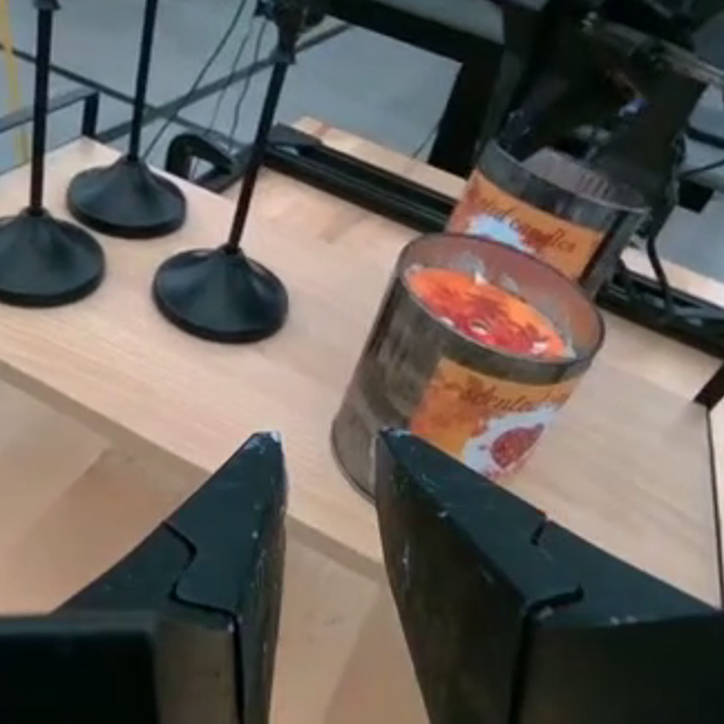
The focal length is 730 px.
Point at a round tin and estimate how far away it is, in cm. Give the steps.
Position in the image: (477, 396)
Opposite edges: (367, 341), (552, 415)
Span in the image = √((552 - 367)² + (415 - 341)²) = 199 px
Actual span ≈ 6.5 cm
Distance = focal length × actual span / span in the image = 730 × 6.5 / 199 = 23.8 cm
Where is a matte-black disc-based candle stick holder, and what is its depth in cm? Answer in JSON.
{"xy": [222, 300], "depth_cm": 34.3}
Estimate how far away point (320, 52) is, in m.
3.495
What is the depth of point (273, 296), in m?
0.358
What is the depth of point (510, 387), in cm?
22.5
